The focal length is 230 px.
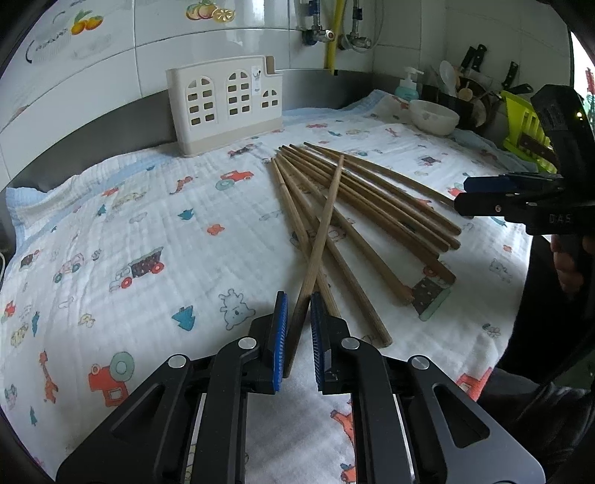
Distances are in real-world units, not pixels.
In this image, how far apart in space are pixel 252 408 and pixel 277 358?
0.159 ft

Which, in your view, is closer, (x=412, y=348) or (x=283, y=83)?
(x=412, y=348)

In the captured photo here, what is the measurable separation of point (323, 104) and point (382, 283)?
52.8 centimetres

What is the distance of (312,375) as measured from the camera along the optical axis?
4.00 inches

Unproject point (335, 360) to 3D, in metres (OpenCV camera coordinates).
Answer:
(0.012, 0.040, 0.069)

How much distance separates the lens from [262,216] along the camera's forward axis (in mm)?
193

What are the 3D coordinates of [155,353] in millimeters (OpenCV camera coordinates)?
(-85, 66, 103)

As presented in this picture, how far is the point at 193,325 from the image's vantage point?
0.120 metres

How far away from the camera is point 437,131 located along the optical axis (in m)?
0.399

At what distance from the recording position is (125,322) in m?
0.114

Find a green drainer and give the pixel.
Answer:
[521, 127]

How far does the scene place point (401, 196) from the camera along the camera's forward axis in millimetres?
214

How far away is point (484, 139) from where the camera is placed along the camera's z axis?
35.1 centimetres

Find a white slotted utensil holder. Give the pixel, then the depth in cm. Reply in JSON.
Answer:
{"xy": [227, 102], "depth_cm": 28.6}

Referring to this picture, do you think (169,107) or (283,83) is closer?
(169,107)

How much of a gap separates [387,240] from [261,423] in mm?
152

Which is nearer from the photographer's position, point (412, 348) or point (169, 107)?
point (412, 348)

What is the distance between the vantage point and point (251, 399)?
3.59 inches

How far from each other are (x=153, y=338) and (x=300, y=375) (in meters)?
0.091
